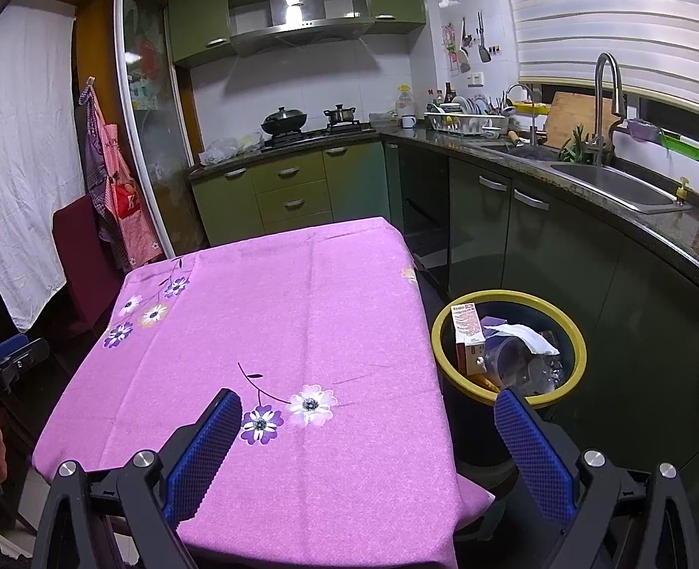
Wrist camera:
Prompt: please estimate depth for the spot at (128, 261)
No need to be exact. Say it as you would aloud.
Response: one hundred twenty-seven centimetres

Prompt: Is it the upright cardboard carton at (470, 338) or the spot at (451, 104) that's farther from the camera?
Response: the spot at (451, 104)

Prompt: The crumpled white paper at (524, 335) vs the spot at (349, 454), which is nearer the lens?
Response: the spot at (349, 454)

